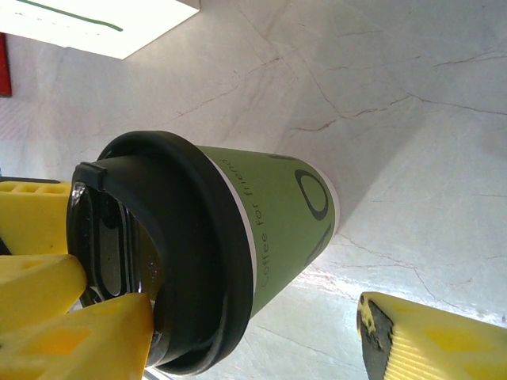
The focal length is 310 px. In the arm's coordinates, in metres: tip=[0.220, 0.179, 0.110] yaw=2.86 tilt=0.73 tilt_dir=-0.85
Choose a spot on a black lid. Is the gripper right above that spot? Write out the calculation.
Black lid: pixel (155, 229)
Going straight down, the gripper lands at: (254, 308)
Offset right in the image ~ -0.014 m
Offset up in the image ~ 0.027 m
Image right, in the arm's axes = (cos(yaw), sin(yaw)) = (cos(2.86), sin(2.86)) = (-0.961, 0.278)
Image up, in the arm's axes = (-sin(yaw), cos(yaw)) = (-0.278, -0.961)
Move = offset right * image right + offset up * image up = -0.014 * (-0.961, 0.278) + 0.027 * (-0.278, -0.961) = (0.006, -0.030) m
New position = tip + move = (0.220, 0.179) + (0.006, -0.030) = (0.226, 0.149) m
Distance to move = sqrt(0.006**2 + (-0.030)**2) = 0.031 m
Lined up (within 0.02 m)? 0.031 >= 0.02, so no
